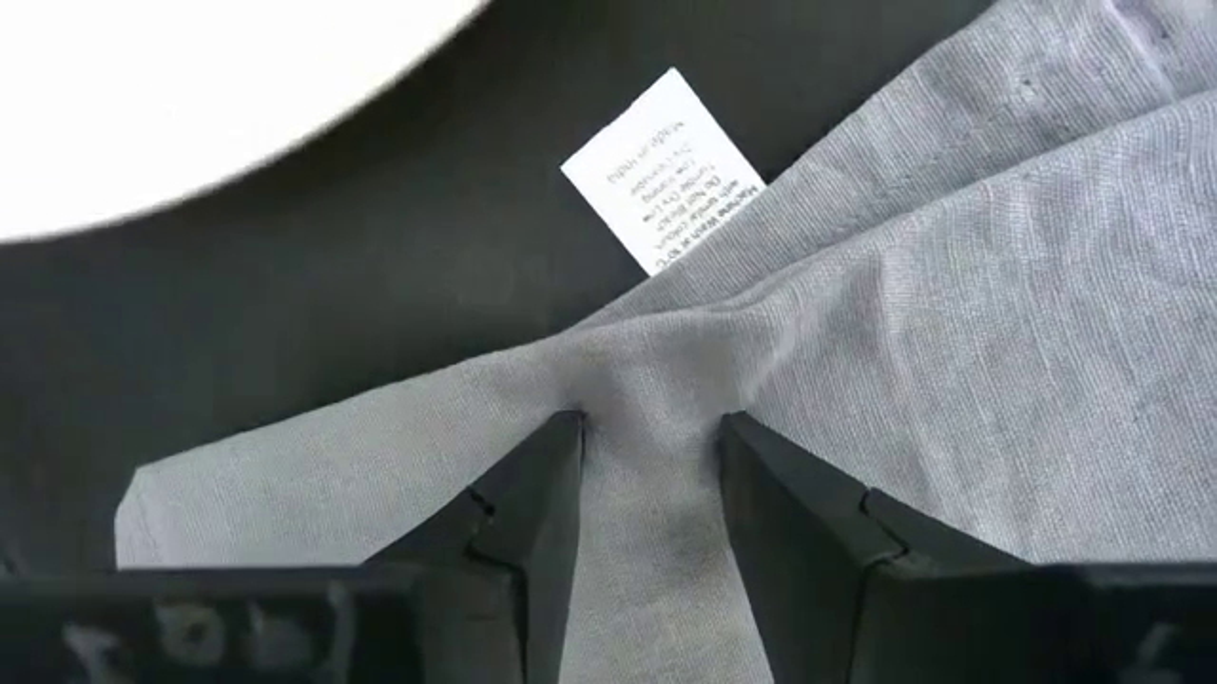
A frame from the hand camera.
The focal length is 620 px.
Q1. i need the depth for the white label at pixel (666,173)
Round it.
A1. 10 cm

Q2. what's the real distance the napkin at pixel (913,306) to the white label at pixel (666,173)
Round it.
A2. 5 cm

